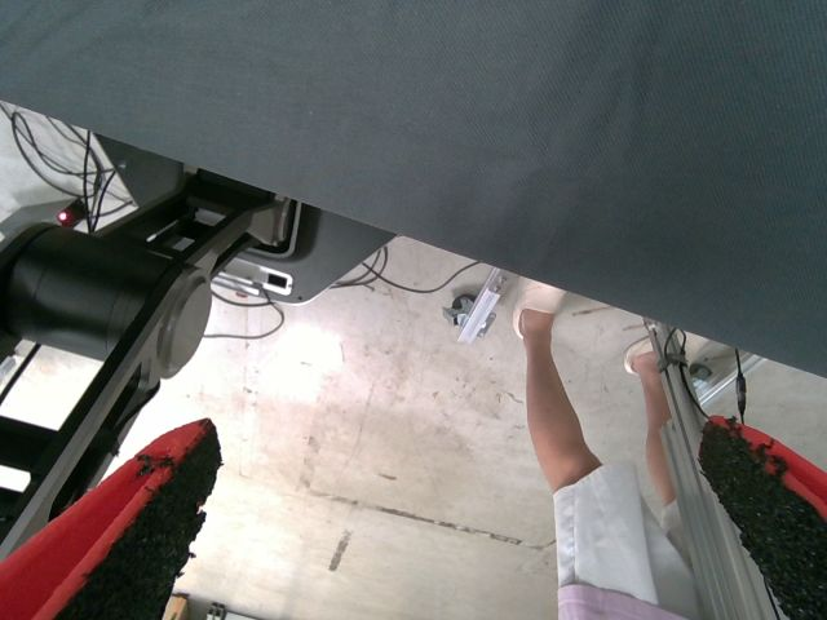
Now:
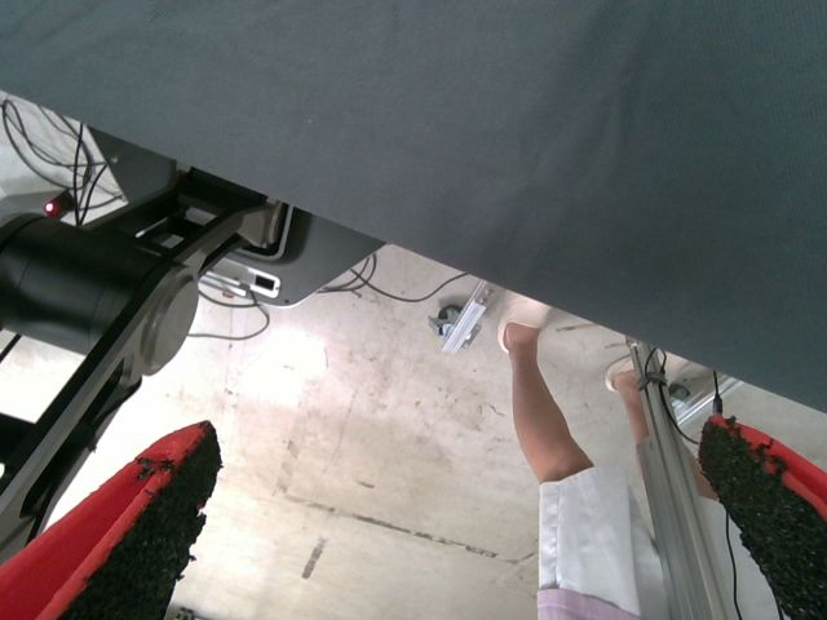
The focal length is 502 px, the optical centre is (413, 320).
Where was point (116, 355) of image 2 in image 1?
[134, 360]
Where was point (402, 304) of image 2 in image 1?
[415, 295]
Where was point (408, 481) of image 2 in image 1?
[430, 471]
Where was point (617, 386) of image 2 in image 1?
[636, 369]
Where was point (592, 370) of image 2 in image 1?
[610, 353]
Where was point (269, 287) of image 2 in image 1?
[282, 285]
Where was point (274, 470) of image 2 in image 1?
[296, 466]
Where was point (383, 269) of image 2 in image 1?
[394, 261]
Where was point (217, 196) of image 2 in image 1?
[226, 197]
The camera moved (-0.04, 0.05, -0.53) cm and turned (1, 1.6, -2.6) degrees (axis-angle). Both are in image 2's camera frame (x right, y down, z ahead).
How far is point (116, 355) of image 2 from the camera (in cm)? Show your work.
Match in image 1: (134, 360)
Lens distortion: small
Corrected for the turn = (134, 360) rotated by (-1, -1.6, 2.6) degrees = (113, 356)
Parallax in x = 113 − 116 = -3 px, too small to triangulate
Depth ≈ 44.1 cm
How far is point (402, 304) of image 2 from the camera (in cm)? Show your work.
Match in image 1: (415, 295)
Lens distortion: small
Corrected for the turn = (415, 295) rotated by (-1, -1.6, 2.6) degrees = (402, 304)
Parallax in x = 402 − 402 = 0 px, too small to triangulate
Depth ≈ 145.6 cm
